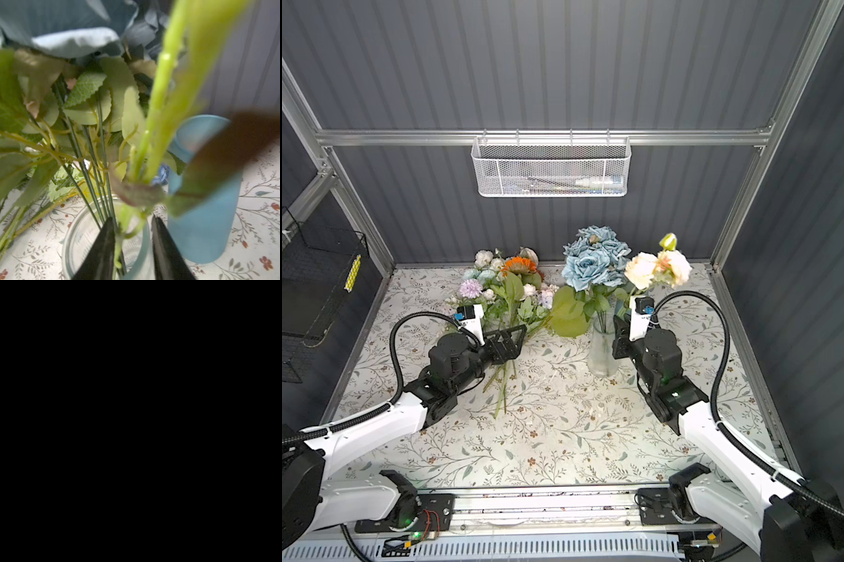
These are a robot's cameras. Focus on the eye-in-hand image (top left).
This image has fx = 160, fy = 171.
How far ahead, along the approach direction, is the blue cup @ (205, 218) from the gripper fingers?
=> Around 5.7 cm forward.
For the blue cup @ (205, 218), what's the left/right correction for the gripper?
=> 8.2 cm to the right or so.
